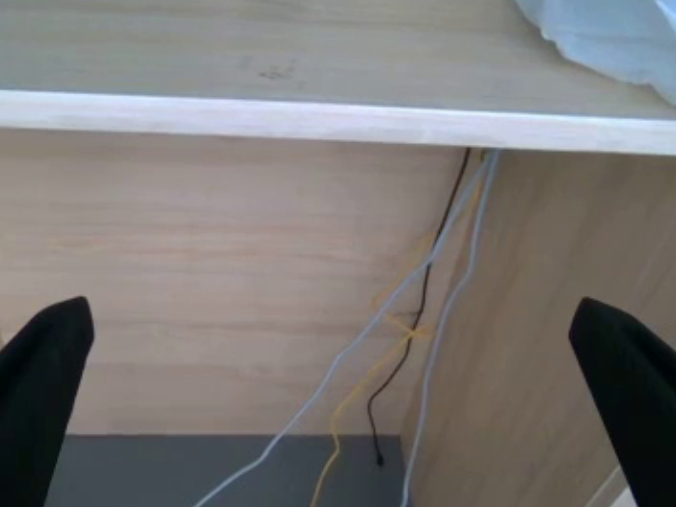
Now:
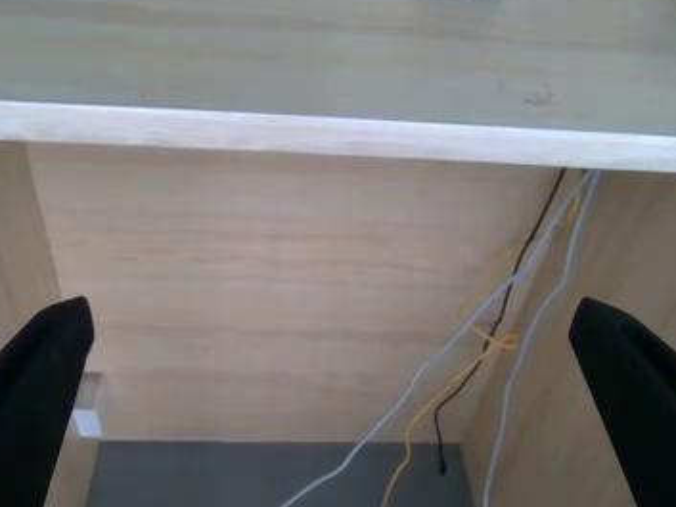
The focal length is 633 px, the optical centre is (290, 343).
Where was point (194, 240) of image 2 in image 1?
[107, 230]
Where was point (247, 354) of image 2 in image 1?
[175, 346]
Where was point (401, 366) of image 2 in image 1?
[331, 357]
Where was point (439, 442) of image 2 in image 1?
[374, 435]
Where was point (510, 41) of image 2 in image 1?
[278, 10]
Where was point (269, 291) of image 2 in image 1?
[188, 281]
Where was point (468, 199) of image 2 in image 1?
[377, 187]
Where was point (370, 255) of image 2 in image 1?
[285, 244]
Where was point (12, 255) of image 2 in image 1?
out of view
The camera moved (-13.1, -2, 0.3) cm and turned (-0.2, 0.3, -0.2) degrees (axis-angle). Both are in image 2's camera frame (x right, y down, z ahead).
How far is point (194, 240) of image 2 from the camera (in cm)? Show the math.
Same point in image 1: (107, 230)
Lens distortion: small
Corrected for the turn = (107, 230) rotated by (0.2, -0.3, 0.2) degrees = (104, 227)
Parallax in x = 104 − 194 = -90 px
Pixels from centre = 104 − 290 = -186 px
Depth = (focal length × move right − pixels from centre × move ahead) ÷ parallax = (633 × (-13.1) − (-186) × 0.3) ÷ (-90) = (-8292.3 − (-55.8)) ÷ (-90) = -8236.5 ÷ (-90) = 91.5 cm
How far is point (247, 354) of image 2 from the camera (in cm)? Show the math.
Same point in image 1: (175, 346)
Lens distortion: small
Corrected for the turn = (175, 346) rotated by (0.2, -0.3, 0.2) degrees = (172, 343)
Parallax in x = 172 − 247 = -75 px
Pixels from centre = 172 − 290 = -118 px
Depth = (focal length × move right − pixels from centre × move ahead) ÷ parallax = (633 × (-13.1) − (-118) × 0.3) ÷ (-75) = (-8292.3 − (-35.4)) ÷ (-75) = -8256.9 ÷ (-75) = 110.1 cm
